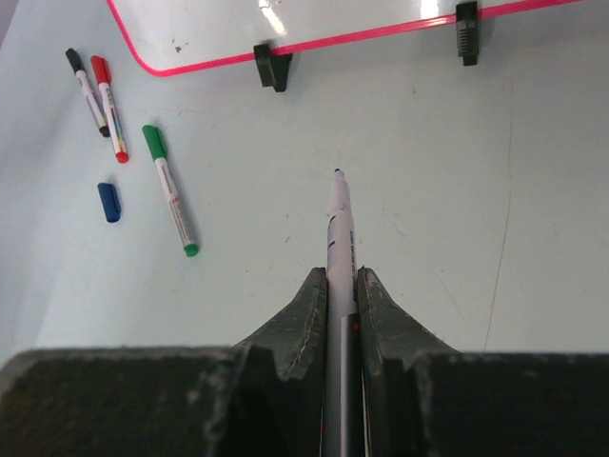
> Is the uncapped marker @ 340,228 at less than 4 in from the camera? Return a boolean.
False
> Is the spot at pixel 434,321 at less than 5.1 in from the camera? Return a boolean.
False
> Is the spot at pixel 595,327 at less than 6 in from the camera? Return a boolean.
False
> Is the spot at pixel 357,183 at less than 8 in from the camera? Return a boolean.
False
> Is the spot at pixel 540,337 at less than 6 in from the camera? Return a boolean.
False
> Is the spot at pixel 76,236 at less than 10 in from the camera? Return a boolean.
False
